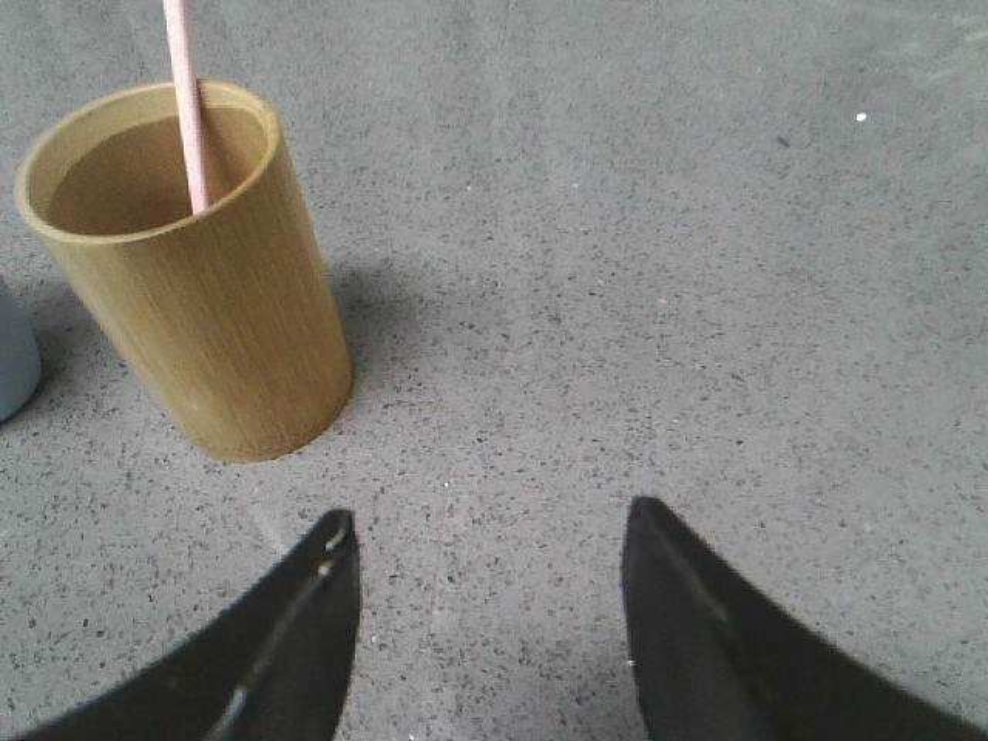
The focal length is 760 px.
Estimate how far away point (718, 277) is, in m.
0.373
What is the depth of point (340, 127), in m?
0.461
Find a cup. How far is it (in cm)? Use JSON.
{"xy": [213, 301], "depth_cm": 24.4}
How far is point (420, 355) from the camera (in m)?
0.351
